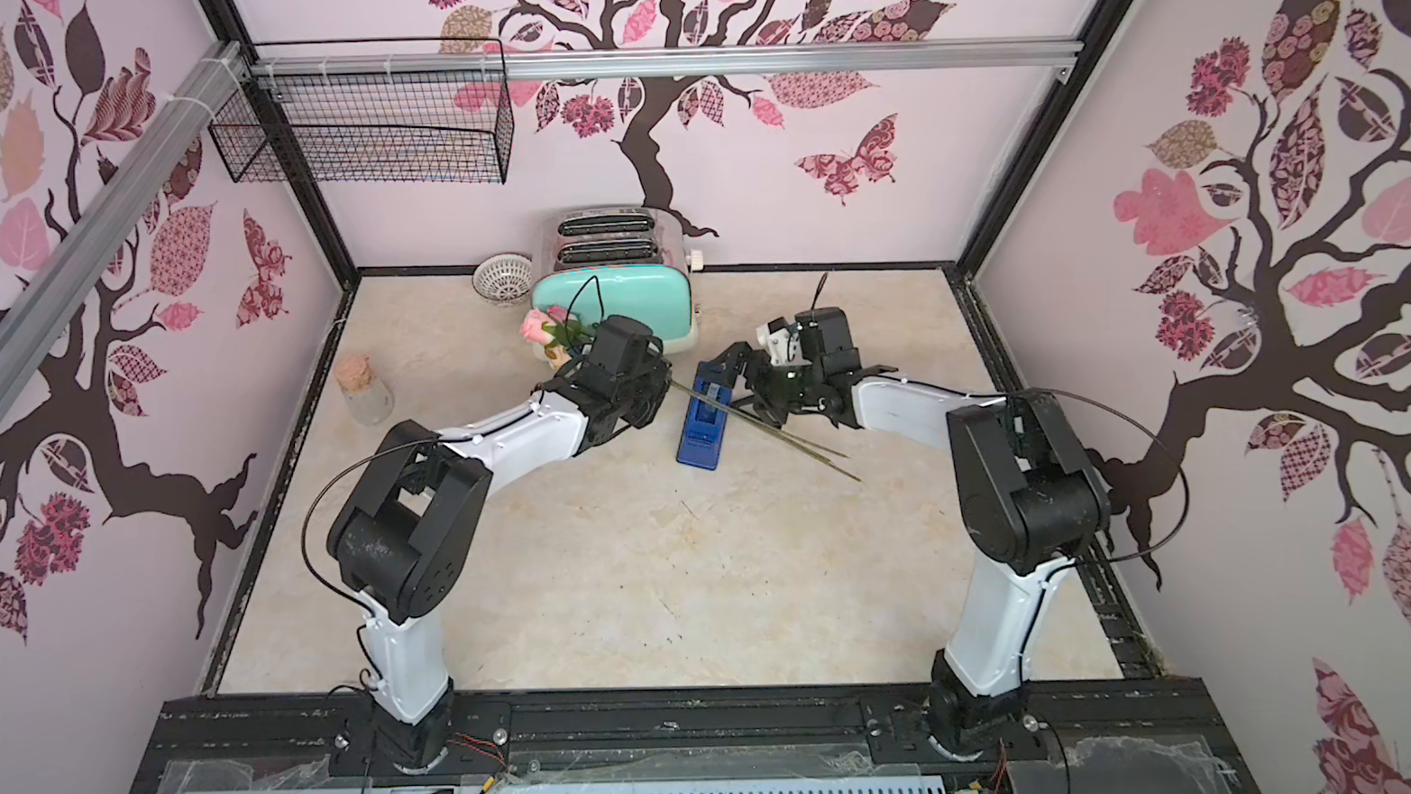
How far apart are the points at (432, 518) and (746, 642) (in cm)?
50.7
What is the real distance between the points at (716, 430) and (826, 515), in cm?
19.4
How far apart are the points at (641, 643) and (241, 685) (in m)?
0.489
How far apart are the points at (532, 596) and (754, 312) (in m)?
0.599
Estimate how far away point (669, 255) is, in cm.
102.0
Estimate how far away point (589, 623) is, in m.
0.839
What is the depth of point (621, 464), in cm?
98.0
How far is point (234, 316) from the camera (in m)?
0.937
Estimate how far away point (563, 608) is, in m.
0.851
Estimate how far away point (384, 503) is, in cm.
52.5
